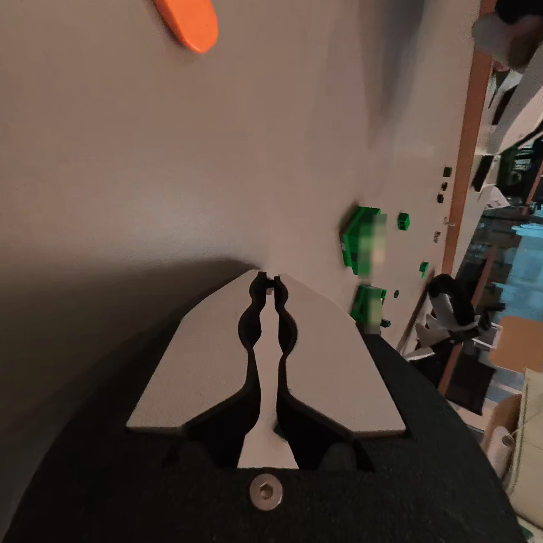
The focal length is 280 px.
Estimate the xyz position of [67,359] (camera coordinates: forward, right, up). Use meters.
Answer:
(0.083, -0.062, -0.028)

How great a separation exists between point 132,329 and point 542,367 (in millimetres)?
2103

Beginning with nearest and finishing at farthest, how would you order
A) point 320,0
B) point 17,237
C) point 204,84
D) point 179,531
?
point 179,531 < point 17,237 < point 204,84 < point 320,0

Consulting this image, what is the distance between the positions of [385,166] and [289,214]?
0.128 metres

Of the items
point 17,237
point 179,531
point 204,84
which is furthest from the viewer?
point 204,84

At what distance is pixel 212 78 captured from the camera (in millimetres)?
102

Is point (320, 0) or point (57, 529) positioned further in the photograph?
point (320, 0)

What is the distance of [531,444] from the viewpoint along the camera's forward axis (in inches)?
13.37

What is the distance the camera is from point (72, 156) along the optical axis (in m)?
0.076

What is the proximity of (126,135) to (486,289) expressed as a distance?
5.176m

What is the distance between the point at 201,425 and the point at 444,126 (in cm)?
40.1

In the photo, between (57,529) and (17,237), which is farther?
(17,237)

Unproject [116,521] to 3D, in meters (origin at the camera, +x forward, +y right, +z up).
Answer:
(0.042, -0.025, -0.041)

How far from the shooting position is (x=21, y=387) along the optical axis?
7.5 cm

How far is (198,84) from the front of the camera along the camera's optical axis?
99mm

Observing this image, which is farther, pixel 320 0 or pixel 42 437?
pixel 320 0

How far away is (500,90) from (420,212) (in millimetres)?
258

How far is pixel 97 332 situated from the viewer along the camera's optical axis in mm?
89

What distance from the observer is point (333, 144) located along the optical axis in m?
0.169

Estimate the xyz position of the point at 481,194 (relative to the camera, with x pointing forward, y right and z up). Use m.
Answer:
(0.656, 0.469, 0.165)

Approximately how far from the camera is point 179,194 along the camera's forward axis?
101 millimetres

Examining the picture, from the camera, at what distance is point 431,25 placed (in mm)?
236
